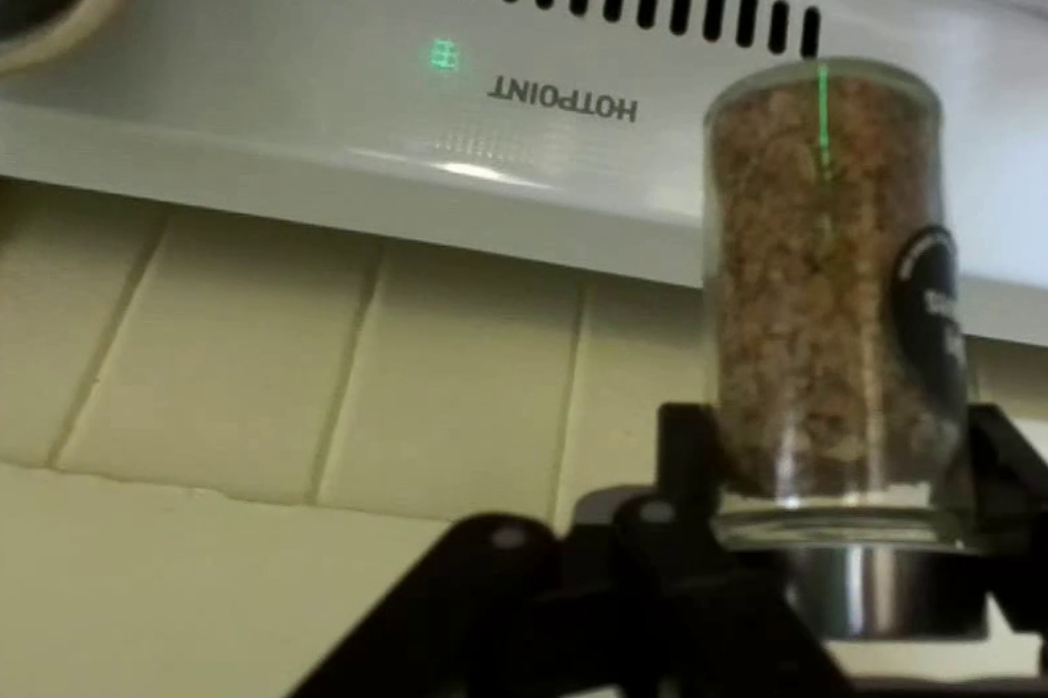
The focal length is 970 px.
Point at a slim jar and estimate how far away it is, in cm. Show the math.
Pixel: (830, 253)
Edge pixels: (709, 313), (954, 301)
Span in pixels = √((954 - 709)² + (313 - 301)²) = 245 px
True span ≈ 3.9 cm
Distance = focal length · true span / span in pixels = 970 · 3.9 / 245 = 15.4 cm
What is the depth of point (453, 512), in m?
0.335
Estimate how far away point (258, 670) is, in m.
0.280
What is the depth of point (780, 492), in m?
0.140
